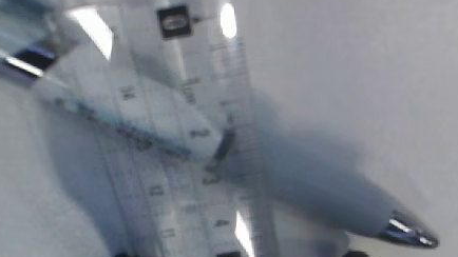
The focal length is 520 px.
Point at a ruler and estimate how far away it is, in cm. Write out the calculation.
Location: (199, 220)
Endpoints: (123, 215), (262, 178)
Size in the image = sqrt((262 - 123)^2 + (215 - 178)^2) = 144 px
Actual size: about 3.0 cm
Depth = focal length * actual size / size in the image = 520 * 3.0 / 144 = 10.8 cm
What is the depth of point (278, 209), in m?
0.108
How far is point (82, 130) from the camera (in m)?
0.098
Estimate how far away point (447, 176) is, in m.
0.111
